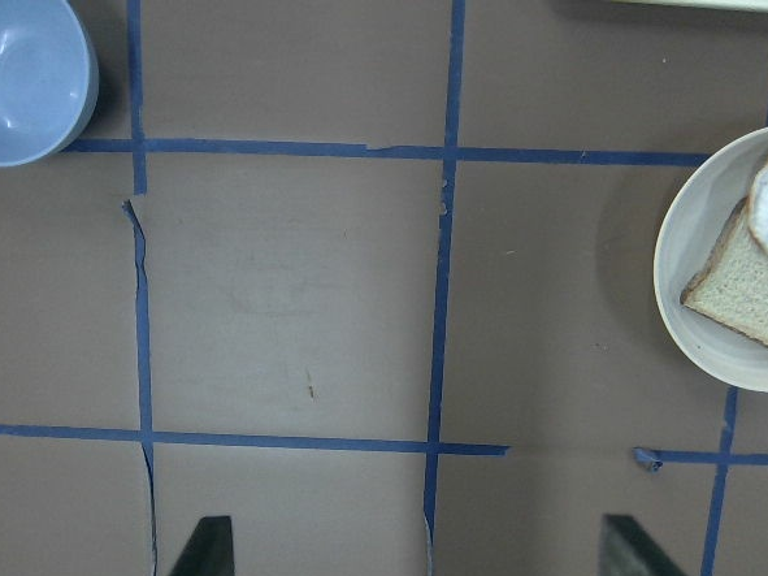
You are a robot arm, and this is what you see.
<question>Estimate depth: the bread seen at (732, 291). (Unit: inches)</question>
<answer>The camera is separated from the bread seen at (732, 291) by 17.9 in.</answer>
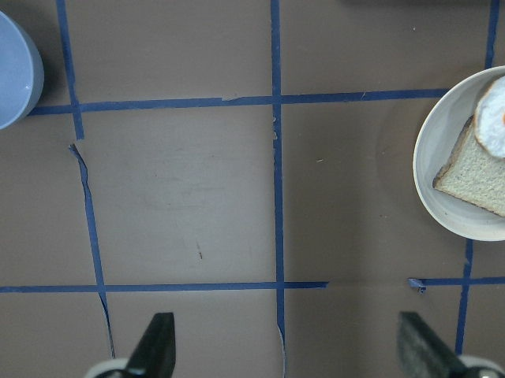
<question>Estimate depth: the plate seen at (460, 216). (Unit: inches)</question>
<answer>The camera is separated from the plate seen at (460, 216) by 17.6 in.</answer>
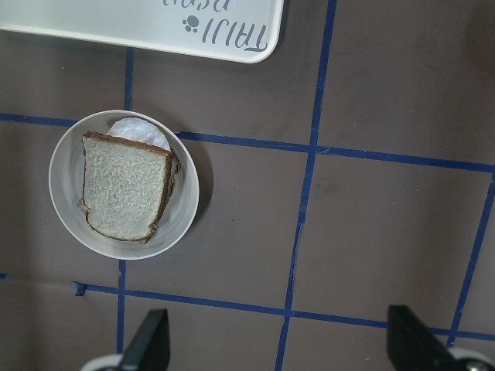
<question>Estimate depth: the bread. (Unit: inches)</question>
<answer>The camera is separated from the bread by 18.2 in.</answer>
